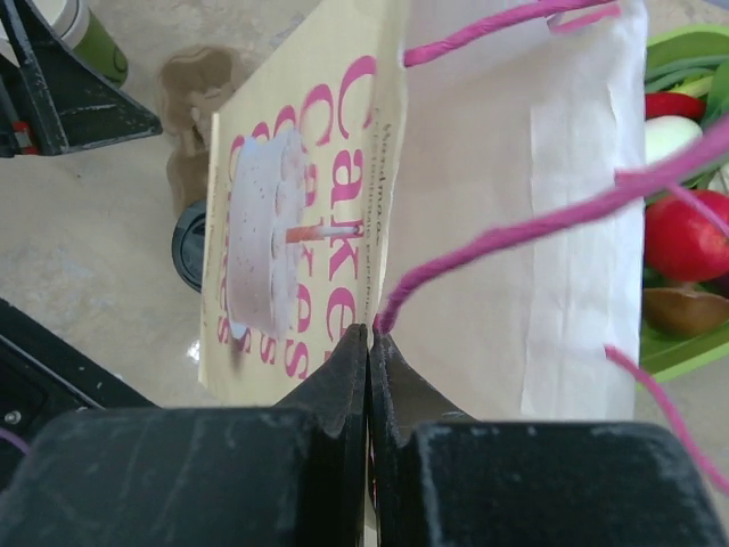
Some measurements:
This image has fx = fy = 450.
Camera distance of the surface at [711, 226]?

Somewhere near 349 mm.

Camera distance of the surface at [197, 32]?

Somewhere near 543 mm.

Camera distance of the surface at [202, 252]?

Somewhere near 375 mm.

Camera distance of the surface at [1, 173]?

Somewhere near 528 mm.

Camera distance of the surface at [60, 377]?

Somewhere near 484 mm.

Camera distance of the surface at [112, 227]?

Somewhere near 507 mm.

